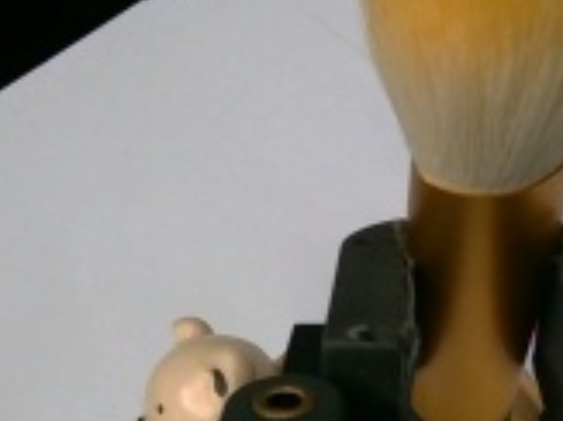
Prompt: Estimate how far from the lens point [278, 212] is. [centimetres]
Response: 29.9 cm

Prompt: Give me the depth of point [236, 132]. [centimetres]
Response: 34.0 cm

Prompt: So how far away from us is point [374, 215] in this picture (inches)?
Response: 11.0 in

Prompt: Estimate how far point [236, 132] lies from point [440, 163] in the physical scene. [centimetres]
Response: 26.3 cm

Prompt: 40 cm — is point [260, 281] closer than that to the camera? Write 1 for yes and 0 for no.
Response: 1

